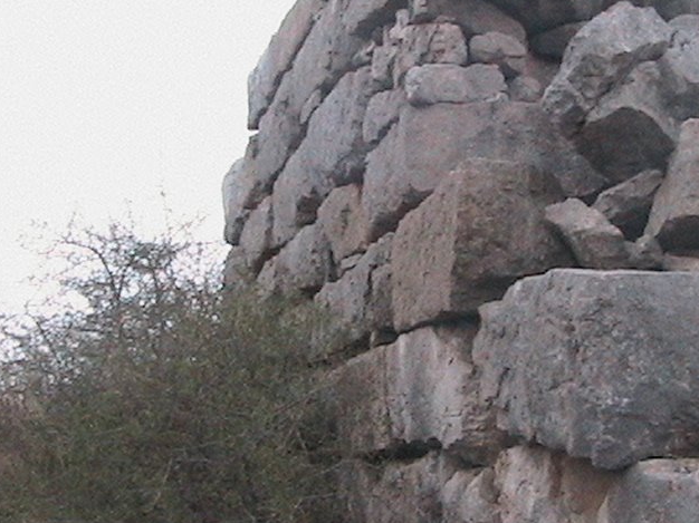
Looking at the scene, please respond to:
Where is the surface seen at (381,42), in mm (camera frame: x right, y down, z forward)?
(127, -881, 5127)

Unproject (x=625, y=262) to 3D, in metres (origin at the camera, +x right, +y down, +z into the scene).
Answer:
(0.79, 0.00, 3.64)

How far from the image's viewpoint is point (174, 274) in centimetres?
522

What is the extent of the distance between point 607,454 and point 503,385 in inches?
26.4

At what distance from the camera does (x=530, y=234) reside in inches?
156

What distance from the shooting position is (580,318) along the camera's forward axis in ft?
10.4

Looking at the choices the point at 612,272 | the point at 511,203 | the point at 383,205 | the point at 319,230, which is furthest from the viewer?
the point at 319,230

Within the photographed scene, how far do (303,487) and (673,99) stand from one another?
1751 mm

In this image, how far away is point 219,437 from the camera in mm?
4081

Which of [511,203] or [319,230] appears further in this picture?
[319,230]

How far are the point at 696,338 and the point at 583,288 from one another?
303 mm

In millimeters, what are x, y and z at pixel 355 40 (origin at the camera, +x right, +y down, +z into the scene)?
(25, -934, 5385)

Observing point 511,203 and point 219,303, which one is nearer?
point 511,203

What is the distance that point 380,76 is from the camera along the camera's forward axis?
5.02 metres

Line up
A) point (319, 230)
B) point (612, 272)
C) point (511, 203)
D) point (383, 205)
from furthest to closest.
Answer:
point (319, 230)
point (383, 205)
point (511, 203)
point (612, 272)

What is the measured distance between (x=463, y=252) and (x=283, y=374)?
0.97 meters

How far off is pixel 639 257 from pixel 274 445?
52.4 inches

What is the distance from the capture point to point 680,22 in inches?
170

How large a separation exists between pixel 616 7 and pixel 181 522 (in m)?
2.18

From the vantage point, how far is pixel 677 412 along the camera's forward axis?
10.0 feet

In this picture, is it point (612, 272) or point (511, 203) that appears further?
point (511, 203)

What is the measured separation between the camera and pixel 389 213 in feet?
15.5

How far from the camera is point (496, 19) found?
4653mm
